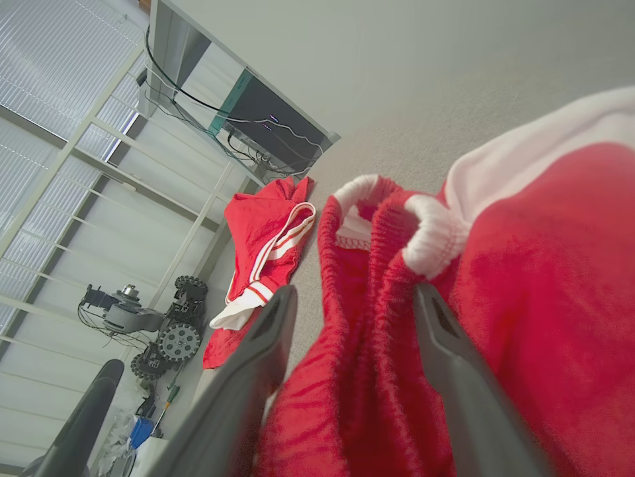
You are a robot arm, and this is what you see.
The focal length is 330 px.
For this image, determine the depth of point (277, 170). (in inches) About 77.5in.
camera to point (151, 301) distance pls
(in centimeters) About 243.7cm.
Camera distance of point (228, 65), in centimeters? About 262.7cm.
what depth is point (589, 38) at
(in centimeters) About 17.9cm.
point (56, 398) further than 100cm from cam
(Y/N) Y.
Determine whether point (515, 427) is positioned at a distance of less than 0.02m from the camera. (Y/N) N.
